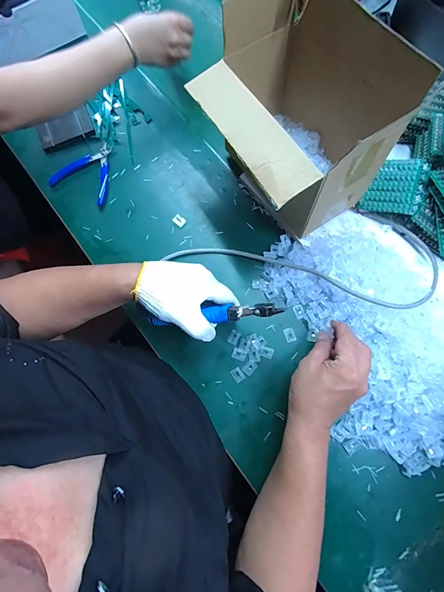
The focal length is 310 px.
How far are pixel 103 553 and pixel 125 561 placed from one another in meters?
0.017

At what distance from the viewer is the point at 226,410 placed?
467 millimetres

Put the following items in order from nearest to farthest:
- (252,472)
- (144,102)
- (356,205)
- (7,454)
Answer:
1. (7,454)
2. (252,472)
3. (356,205)
4. (144,102)

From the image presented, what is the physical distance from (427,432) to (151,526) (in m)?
0.387

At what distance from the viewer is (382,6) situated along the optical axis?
0.645 metres

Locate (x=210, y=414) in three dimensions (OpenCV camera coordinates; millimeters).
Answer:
(-18, 176, 466)

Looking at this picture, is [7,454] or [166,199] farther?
[166,199]

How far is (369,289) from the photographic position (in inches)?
17.76

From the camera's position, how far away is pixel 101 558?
0.689ft

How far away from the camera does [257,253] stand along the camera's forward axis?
0.515 metres

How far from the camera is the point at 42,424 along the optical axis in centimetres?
22.8

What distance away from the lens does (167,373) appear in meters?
0.450

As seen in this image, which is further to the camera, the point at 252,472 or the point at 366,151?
the point at 252,472

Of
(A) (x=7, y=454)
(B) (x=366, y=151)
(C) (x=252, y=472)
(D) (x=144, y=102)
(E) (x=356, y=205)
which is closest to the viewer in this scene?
(A) (x=7, y=454)

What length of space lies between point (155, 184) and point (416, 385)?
526 mm

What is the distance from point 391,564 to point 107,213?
671 mm

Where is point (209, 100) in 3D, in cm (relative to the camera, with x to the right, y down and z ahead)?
(-1.7, -25.5, 39.1)

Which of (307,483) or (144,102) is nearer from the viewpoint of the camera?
(307,483)

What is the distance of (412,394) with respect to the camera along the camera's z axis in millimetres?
436

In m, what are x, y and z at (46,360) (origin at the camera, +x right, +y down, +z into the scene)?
(-0.160, 0.058, 0.281)

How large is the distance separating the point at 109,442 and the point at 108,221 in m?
0.382

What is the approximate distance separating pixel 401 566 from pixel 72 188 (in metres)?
0.763

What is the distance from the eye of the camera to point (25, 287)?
0.395 meters
